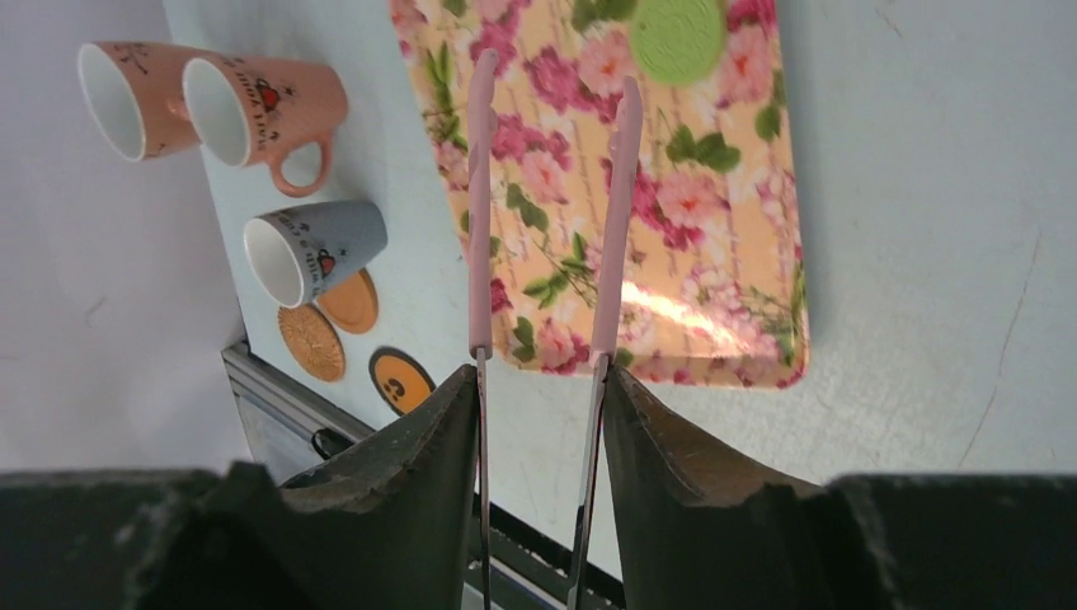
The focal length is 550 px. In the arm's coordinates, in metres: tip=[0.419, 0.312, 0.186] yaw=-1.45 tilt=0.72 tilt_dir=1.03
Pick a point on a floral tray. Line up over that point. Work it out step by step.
Floral tray: at (711, 314)
Spot straight below the gripper: (736, 213)
Gap right in the image ≈ -0.006 m
Gap up in the image ≈ -0.060 m
Image right, in the arm's axes = (cos(yaw), sin(yaw)) = (cos(-1.45), sin(-1.45)) = (0.121, -0.993)
Image up, in the arm's axes = (-sin(yaw), cos(yaw)) = (0.993, 0.121)
Move = gap right × image right + gap up × image up = -0.006 × (0.121, -0.993) + (-0.060) × (0.993, 0.121) = (-0.060, -0.001) m
Target = tip + move = (0.419, 0.312) + (-0.060, -0.001) = (0.359, 0.311) m
Length of the move = √((-0.060)² + (-0.001)²) = 0.060 m
Lined up already (within 0.02 m)? 0.060 ≥ 0.02, so no
